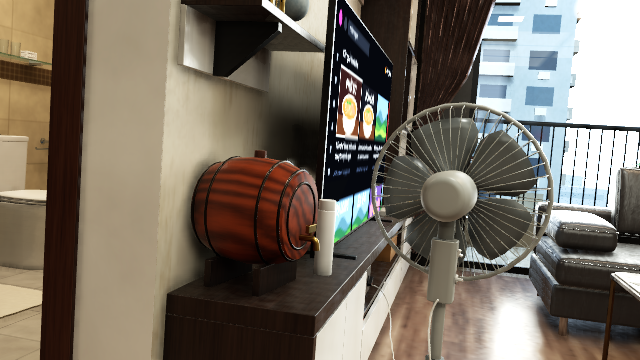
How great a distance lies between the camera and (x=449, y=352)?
248.6cm

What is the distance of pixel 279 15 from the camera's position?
52.74 inches

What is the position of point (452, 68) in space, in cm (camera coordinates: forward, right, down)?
(399.1, 95.7, -80.5)

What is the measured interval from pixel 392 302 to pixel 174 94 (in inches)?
81.59

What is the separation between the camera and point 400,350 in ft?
8.090

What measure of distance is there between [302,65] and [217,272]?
3.644ft

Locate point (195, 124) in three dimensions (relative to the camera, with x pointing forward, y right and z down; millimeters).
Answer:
(1396, -315, -140)

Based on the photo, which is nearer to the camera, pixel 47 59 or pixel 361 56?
pixel 361 56

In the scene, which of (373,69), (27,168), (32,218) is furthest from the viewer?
(27,168)

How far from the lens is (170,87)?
4.138ft

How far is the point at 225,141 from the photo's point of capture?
1.584 meters

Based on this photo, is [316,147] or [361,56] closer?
[361,56]

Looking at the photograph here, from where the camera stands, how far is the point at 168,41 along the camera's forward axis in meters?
1.237

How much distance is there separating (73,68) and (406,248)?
8.914 ft

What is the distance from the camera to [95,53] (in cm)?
128.2

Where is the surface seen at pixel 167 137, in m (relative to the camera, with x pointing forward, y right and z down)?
(1.268, -0.350, -0.098)

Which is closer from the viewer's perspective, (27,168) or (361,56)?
(361,56)

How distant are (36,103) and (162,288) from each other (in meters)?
3.179

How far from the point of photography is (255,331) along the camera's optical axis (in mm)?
1271

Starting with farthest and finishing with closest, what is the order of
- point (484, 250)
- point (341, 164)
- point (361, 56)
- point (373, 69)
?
point (373, 69)
point (361, 56)
point (341, 164)
point (484, 250)

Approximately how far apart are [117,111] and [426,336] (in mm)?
1943

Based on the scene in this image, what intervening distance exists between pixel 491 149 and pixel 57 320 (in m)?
1.220

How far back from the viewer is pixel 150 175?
126.2 cm
